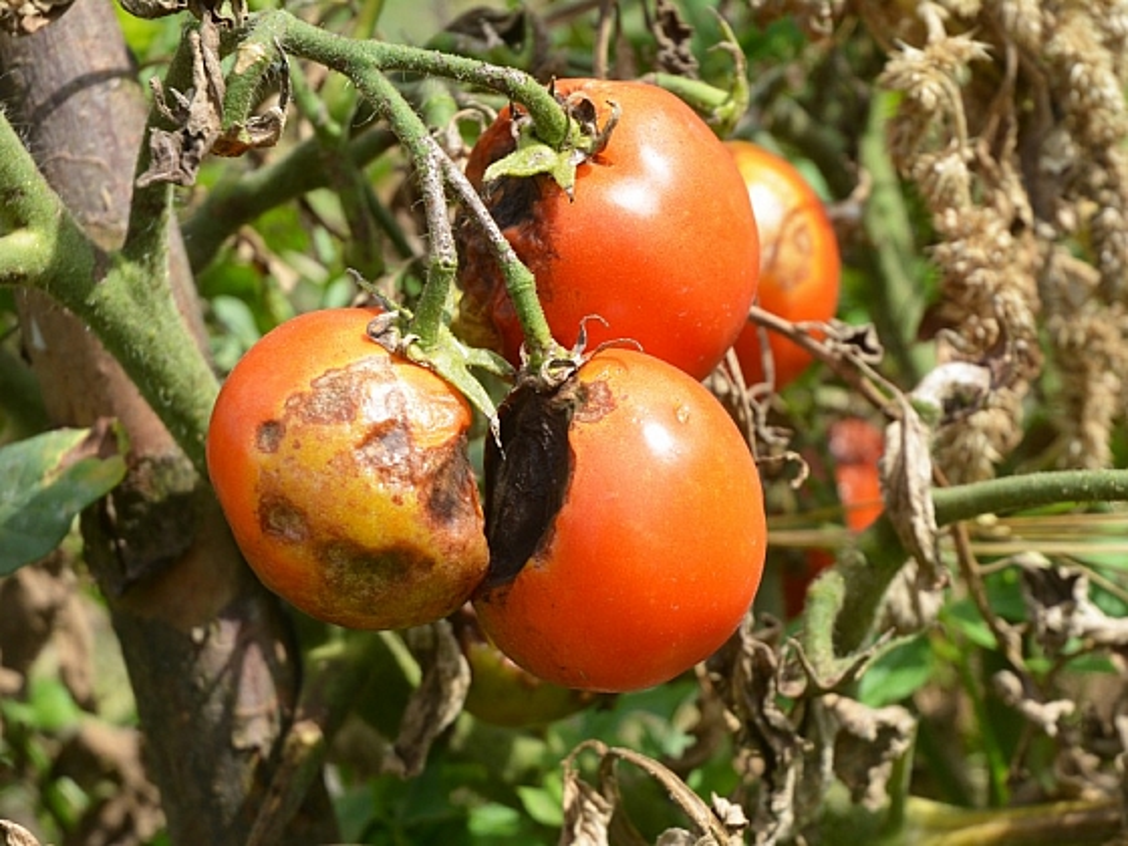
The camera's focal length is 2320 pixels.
From the tomato stem at pixel column 426, row 154 to the tomato cluster at pixel column 565, row 444 it is 6 centimetres.
The estimated depth of the tomato cluster at pixel column 565, row 444 from the camera is 46 centimetres.
The maximum extent of the plant stem at pixel column 413, row 63 is roughly 6 centimetres.
